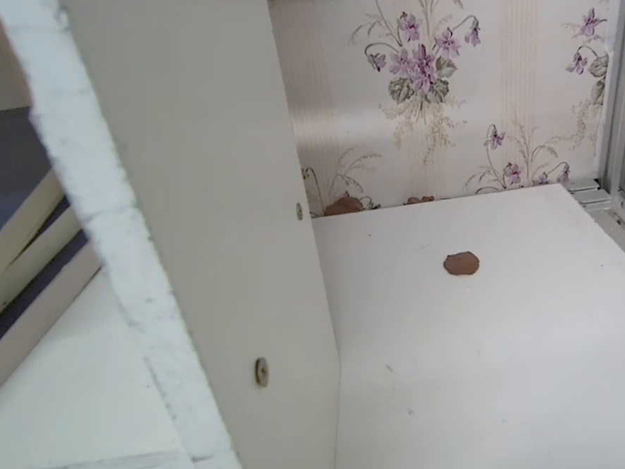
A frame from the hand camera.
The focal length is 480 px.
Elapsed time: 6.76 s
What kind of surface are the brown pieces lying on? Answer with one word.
Shelf
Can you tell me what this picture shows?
A white shelf with an upright panel on the left, a few reddish-brown pieces lying on it, and floral wallpaper behind.
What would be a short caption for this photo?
Brown pieces on a white shelf
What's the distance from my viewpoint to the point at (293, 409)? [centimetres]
18.1
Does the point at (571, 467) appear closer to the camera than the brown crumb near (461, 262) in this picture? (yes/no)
Yes
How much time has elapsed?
The elapsed time is 6.76 s.
